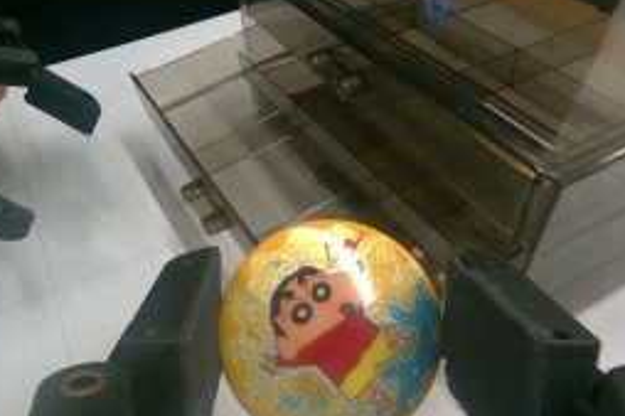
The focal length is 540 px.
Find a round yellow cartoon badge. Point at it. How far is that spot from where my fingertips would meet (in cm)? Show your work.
Where the fingertips would meet: pixel (329, 291), depth ≈ 11.2 cm
Round yellow cartoon badge: pixel (328, 316), depth ≈ 8.4 cm
Ahead = object depth - fingertip depth = 8.4 - 11.2 = -2.8 cm
Right of the fingertips ≈ -0.2 cm
Down from the fingertips ≈ 0.2 cm
Total distance = sqrt(ahead^2 + right^2 + down^2) = sqrt((-2.8)^2 + (-0.2)^2 + 0.2^2) = 2.8 cm
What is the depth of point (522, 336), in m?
0.071
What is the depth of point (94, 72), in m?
0.422
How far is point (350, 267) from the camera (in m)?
0.087
